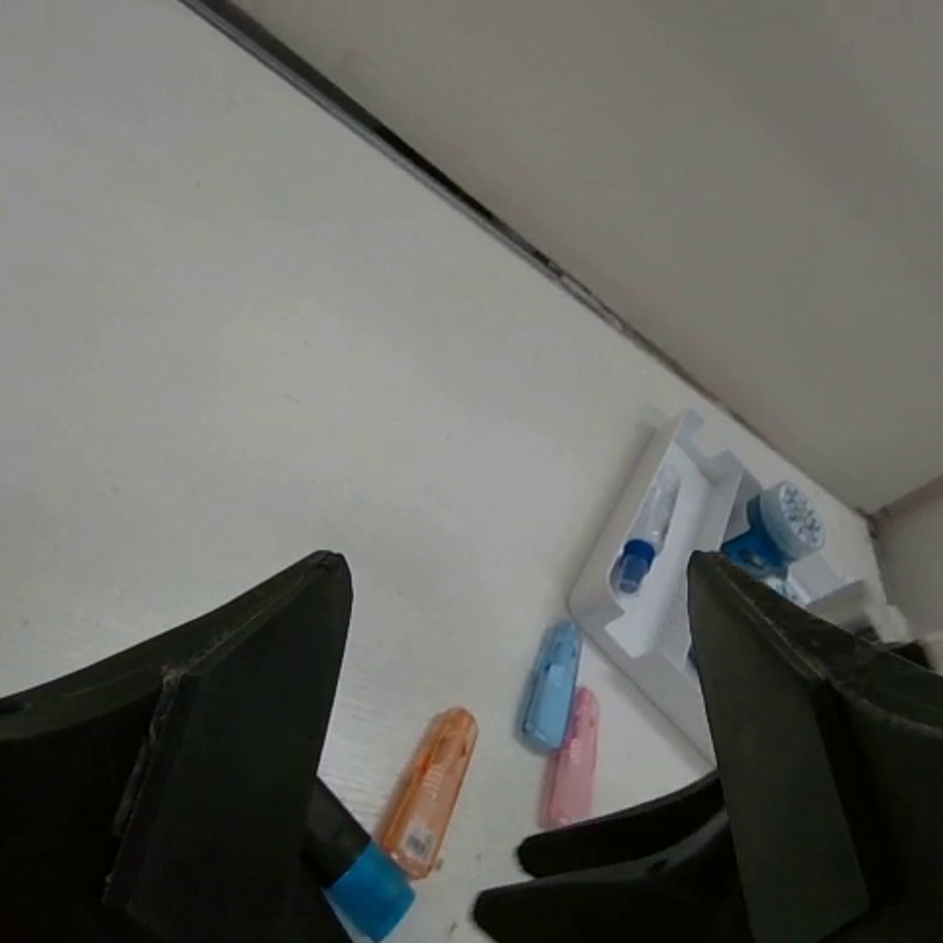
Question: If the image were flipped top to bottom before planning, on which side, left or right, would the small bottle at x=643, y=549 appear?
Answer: right

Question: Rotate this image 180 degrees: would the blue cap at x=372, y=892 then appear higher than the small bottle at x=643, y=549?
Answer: yes

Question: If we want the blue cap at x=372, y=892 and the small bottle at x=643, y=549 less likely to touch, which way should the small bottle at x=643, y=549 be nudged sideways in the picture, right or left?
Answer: right

